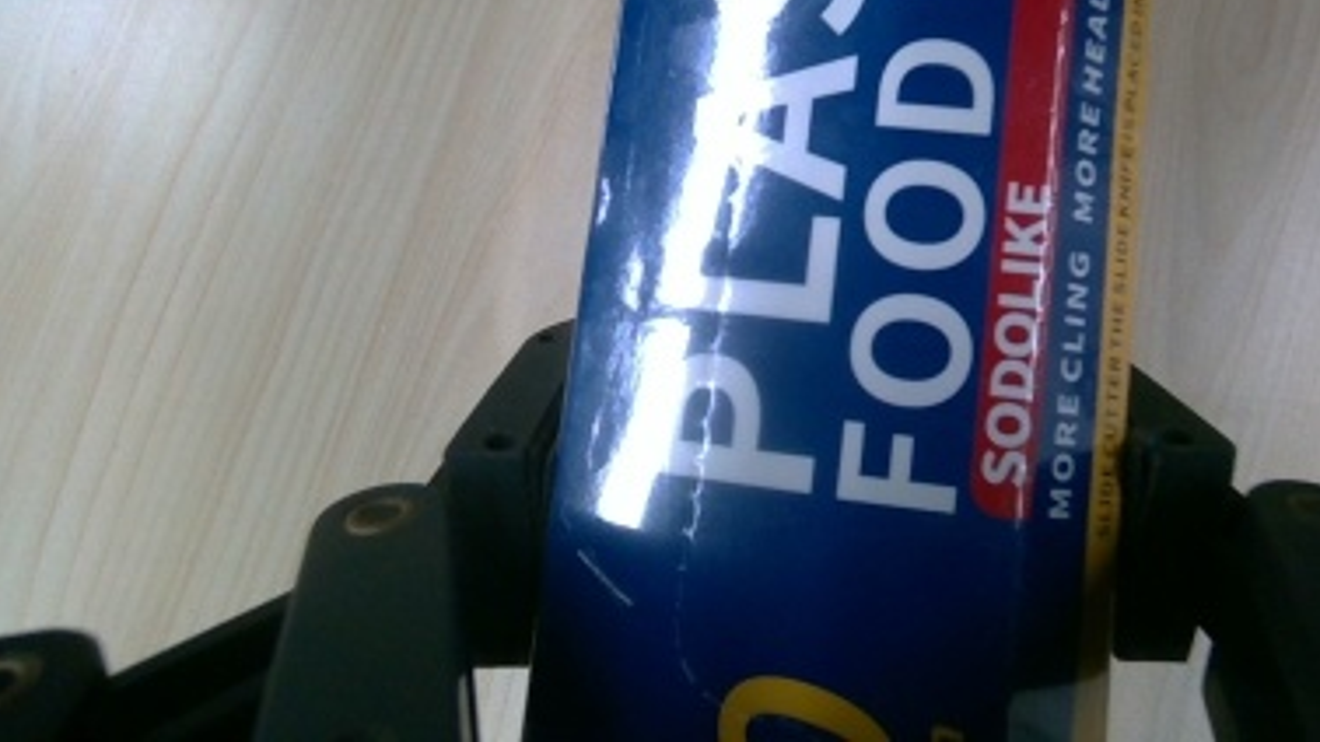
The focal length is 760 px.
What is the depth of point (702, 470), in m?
0.068
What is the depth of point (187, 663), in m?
0.063
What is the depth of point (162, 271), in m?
0.228
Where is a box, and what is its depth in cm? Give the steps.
Location: (838, 495)
Opposite edges: (582, 305), (1128, 337)
Size in pixels = sqrt((1128 - 582)**2 + (337 - 305)**2) = 547 px
Real size ~ 5.1 cm
Distance from the camera = focal length * real size / size in pixels = 760 * 5.1 / 547 = 7.1 cm
